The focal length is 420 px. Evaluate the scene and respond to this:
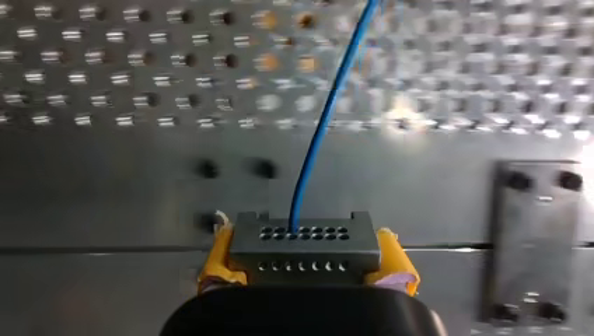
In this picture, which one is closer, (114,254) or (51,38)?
(51,38)

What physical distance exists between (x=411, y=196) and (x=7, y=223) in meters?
0.213

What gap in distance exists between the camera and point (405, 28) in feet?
0.707

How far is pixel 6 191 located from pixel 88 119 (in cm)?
5.7

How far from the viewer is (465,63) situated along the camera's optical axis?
22.2 centimetres

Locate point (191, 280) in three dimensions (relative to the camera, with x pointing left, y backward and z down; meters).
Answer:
(0.059, -0.233, 0.056)

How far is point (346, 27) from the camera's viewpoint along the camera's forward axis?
0.697ft

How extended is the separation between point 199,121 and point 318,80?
2.53 inches

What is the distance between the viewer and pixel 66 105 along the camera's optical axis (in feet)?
0.679

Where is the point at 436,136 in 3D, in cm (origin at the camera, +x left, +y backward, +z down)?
(-7.5, -22.9, -2.3)

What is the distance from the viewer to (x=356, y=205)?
233 mm

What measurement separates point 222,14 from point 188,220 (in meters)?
0.106

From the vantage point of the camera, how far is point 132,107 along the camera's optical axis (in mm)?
210

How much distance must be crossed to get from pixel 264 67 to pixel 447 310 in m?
0.176

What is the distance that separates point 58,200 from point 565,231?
0.279m

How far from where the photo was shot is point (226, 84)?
0.696ft

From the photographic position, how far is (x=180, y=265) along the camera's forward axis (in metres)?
0.231

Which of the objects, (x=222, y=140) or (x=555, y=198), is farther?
(x=555, y=198)

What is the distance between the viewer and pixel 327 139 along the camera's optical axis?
0.223 metres

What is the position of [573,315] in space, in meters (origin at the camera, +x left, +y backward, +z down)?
(-0.169, -0.260, 0.084)
